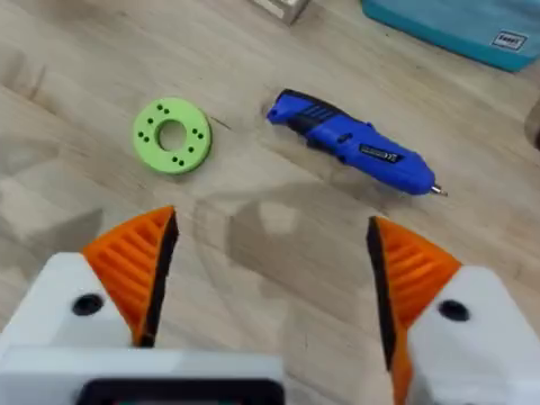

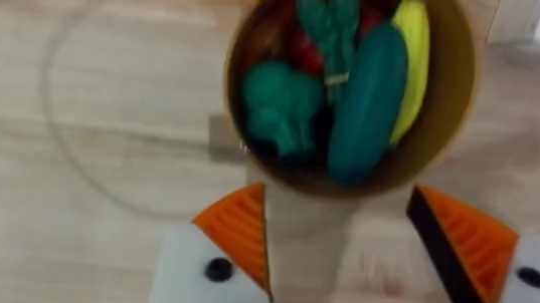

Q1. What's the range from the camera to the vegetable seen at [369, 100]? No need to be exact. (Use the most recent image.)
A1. 18 centimetres

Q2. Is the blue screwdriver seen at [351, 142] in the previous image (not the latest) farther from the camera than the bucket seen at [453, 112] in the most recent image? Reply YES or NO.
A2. YES

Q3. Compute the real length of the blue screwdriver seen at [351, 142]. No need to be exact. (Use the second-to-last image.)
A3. 20 centimetres

